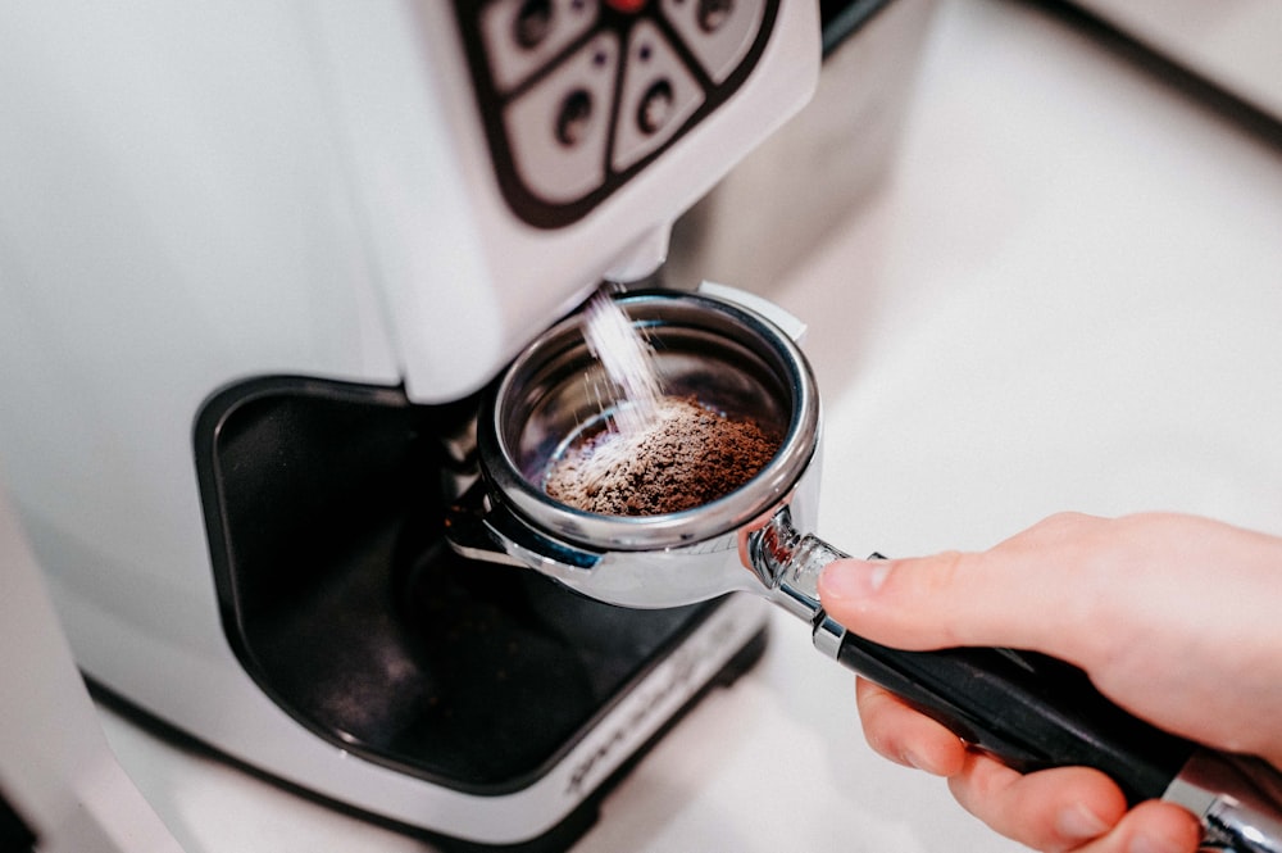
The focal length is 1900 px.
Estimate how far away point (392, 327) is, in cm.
35.8
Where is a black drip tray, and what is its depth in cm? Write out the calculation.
Location: (457, 666)
Edge pixels: (260, 662), (695, 627)
Span in pixels = √((695 - 260)² + (662 - 627)²) = 436 px
True span ≈ 10.5 cm
Depth = focal length · true span / span in pixels = 1900 · 10.5 / 436 = 45.8 cm
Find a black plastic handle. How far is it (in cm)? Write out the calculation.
Location: (1024, 711)
Edge pixels: (840, 647), (1181, 767)
Span in pixels = √((1181 - 840)² + (767 - 647)²) = 361 px
True span ≈ 7.1 cm
Depth = focal length · true span / span in pixels = 1900 · 7.1 / 361 = 37.4 cm
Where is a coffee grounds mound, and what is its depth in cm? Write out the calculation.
Location: (662, 463)
Edge pixels: (544, 486), (777, 440)
Span in pixels = √((777 - 544)² + (486 - 440)²) = 237 px
True span ≈ 5.2 cm
Depth = focal length · true span / span in pixels = 1900 · 5.2 / 237 = 41.7 cm
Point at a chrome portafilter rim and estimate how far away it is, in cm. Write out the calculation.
Location: (664, 334)
Edge pixels: (480, 462), (813, 385)
Span in pixels = √((813 - 480)² + (462 - 385)²) = 342 px
True span ≈ 7.1 cm
Depth = focal length · true span / span in pixels = 1900 · 7.1 / 342 = 39.4 cm
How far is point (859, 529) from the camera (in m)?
0.538
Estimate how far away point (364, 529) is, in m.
0.458
